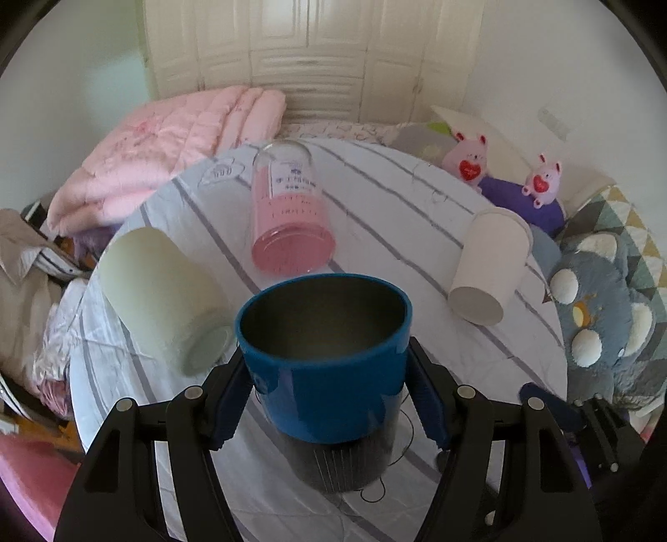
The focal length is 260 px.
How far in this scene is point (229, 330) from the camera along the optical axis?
0.163 m

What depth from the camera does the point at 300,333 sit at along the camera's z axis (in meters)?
0.125

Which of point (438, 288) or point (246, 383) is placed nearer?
point (246, 383)

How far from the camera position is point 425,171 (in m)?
0.328

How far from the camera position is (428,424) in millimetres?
74

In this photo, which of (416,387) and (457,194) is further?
(457,194)

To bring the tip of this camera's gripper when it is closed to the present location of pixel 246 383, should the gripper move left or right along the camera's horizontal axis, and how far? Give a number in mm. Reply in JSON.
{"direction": "left", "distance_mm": 33}

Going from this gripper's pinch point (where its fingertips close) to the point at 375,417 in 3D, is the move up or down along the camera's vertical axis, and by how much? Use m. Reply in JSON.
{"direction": "down", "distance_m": 0.019}

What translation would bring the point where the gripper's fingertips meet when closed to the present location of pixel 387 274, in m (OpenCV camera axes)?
(0.054, -0.035, 0.094)

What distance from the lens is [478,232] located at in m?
0.198

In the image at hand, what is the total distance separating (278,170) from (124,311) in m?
0.167

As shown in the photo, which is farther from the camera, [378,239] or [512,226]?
[378,239]

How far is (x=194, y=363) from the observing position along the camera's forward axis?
14.4 centimetres

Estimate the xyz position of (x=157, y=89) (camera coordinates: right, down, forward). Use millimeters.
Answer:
(-1306, -1417, 1249)

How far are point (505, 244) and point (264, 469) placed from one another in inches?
9.88

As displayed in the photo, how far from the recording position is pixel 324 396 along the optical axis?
0.075 meters

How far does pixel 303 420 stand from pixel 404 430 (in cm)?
10.9

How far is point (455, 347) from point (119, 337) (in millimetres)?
294

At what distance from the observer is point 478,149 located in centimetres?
47.3

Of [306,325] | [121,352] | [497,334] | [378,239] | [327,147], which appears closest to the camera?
[306,325]

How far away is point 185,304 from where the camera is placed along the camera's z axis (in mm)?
137

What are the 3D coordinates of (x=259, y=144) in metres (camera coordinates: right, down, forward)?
(-0.104, -0.198, 0.346)

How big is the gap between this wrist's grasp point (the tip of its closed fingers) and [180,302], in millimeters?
91

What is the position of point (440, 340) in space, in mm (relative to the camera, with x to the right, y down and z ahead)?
(92, 54, 190)

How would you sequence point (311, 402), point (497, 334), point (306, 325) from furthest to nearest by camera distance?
point (497, 334) → point (306, 325) → point (311, 402)

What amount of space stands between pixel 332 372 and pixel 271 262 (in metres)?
0.140

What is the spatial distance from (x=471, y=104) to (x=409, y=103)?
0.466 metres
